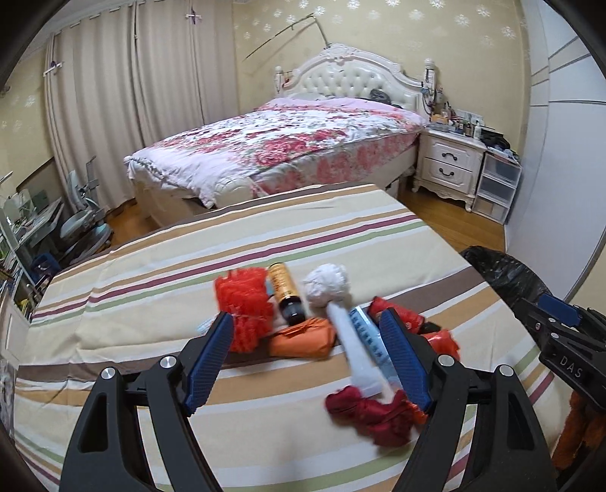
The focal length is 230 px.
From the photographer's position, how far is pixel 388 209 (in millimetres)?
354

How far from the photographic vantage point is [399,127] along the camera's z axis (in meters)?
1.174

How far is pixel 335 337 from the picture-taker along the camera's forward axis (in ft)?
0.655

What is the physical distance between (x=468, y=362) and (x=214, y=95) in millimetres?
3294

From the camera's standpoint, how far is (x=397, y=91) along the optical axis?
1605 millimetres

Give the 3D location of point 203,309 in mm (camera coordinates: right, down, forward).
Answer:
(-113, 60, 232)

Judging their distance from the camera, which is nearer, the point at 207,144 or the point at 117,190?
the point at 207,144

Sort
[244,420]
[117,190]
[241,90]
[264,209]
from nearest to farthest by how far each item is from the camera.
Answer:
1. [244,420]
2. [264,209]
3. [117,190]
4. [241,90]

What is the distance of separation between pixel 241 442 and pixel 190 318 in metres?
0.141

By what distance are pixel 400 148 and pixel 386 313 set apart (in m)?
1.450

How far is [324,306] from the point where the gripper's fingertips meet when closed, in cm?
8.9

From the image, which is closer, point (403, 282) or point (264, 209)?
point (403, 282)

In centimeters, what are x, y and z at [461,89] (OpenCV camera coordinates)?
(132.7, -142.1, 127.0)

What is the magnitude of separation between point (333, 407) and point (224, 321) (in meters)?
0.101

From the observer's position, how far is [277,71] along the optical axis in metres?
2.220

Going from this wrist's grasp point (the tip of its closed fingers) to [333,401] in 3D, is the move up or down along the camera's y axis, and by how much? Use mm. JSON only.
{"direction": "down", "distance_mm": 69}

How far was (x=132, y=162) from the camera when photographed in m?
1.280

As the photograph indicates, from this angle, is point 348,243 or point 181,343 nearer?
point 181,343

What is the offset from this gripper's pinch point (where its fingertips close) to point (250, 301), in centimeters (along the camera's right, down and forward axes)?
(-4.3, 0.1, 4.4)

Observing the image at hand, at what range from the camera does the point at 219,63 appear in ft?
6.776

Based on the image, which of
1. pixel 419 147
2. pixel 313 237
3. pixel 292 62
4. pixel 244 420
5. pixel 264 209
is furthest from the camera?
pixel 292 62

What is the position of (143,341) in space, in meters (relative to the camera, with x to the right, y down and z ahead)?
(-0.180, 0.096, 0.196)

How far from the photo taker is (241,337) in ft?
0.555

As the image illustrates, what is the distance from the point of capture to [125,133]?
166.1 cm

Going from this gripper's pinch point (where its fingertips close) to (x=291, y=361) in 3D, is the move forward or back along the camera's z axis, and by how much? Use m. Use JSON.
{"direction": "forward", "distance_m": 0.054}

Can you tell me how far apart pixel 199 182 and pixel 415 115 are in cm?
156.2

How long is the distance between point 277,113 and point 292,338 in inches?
77.50
